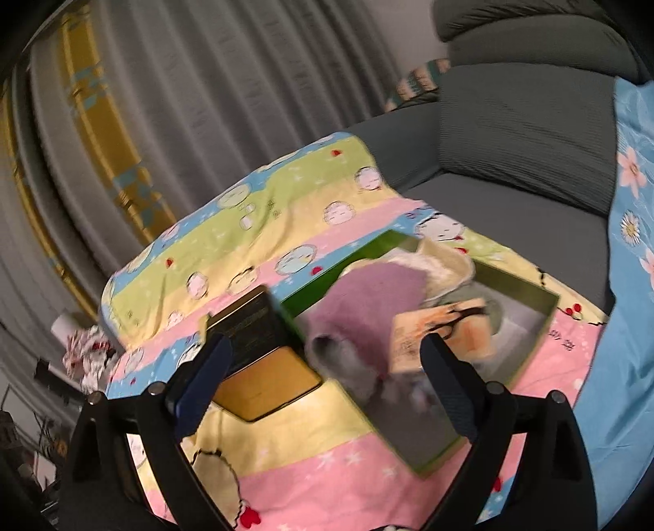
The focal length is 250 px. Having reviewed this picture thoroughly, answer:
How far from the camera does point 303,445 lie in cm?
22.7

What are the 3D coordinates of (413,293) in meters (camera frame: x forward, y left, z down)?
(0.210, -0.074, 0.023)

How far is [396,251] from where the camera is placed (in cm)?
38.1

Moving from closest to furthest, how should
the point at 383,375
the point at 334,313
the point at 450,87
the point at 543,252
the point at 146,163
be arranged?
the point at 383,375 < the point at 334,313 < the point at 543,252 < the point at 450,87 < the point at 146,163

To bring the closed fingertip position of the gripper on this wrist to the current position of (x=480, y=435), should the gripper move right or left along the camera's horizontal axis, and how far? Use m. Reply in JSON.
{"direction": "right", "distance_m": 0.041}

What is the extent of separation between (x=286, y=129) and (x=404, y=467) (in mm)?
1150

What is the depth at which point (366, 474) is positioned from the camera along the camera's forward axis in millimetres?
173

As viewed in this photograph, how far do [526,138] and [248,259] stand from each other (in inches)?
29.58

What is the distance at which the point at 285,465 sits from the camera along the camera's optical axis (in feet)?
0.69

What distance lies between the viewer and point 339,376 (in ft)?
0.65

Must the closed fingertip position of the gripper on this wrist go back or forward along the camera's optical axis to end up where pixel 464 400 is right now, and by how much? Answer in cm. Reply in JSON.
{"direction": "back", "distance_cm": 6.4}

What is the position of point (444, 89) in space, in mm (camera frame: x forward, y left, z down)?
(562, -354, -542)

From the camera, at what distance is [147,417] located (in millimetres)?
52

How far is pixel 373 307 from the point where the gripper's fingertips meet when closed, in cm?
12.4

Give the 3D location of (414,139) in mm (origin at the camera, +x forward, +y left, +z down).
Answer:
(683, -270, -400)

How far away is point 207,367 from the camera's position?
85 millimetres

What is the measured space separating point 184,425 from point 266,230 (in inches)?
23.74

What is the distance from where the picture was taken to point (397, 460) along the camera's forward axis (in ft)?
0.57

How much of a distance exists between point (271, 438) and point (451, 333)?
24.1 cm

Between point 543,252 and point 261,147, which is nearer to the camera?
point 543,252

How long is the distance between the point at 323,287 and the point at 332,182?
37.6cm

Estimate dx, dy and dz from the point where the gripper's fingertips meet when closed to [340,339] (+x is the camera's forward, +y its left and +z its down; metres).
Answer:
(0.081, -0.009, 0.025)

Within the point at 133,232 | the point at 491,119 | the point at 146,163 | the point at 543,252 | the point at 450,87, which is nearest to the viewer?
the point at 543,252

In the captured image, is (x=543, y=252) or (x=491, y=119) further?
(x=491, y=119)

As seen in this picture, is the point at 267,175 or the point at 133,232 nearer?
the point at 267,175

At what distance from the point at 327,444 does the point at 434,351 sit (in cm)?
20.0

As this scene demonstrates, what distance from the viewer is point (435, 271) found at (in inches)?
10.32
